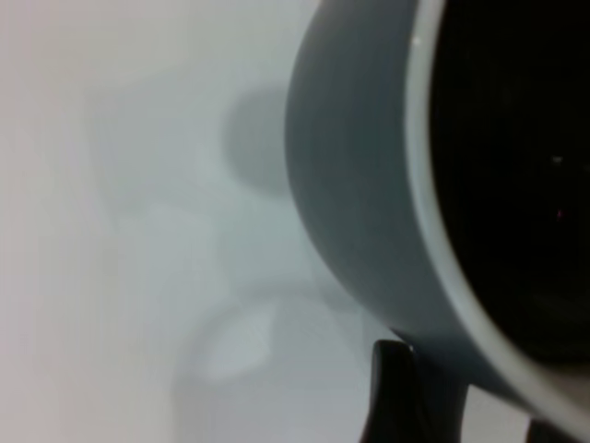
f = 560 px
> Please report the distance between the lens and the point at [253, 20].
14.9 centimetres
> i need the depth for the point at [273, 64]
15.1 centimetres
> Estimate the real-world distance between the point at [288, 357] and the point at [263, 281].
2.4 centimetres
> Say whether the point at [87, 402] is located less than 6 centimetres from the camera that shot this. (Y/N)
N
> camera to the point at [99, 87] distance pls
14.7 centimetres
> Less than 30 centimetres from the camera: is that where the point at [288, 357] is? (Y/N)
Y
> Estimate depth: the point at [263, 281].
15.8 centimetres
